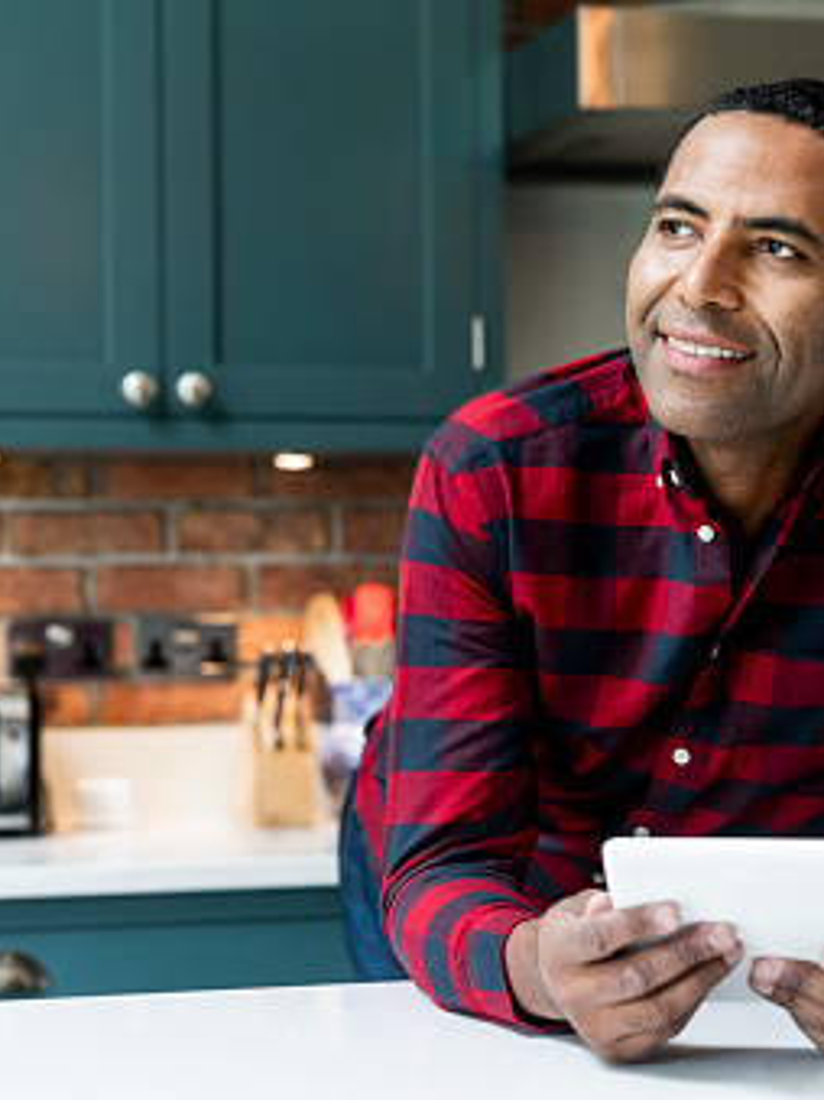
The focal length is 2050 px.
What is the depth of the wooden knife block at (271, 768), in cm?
280.9
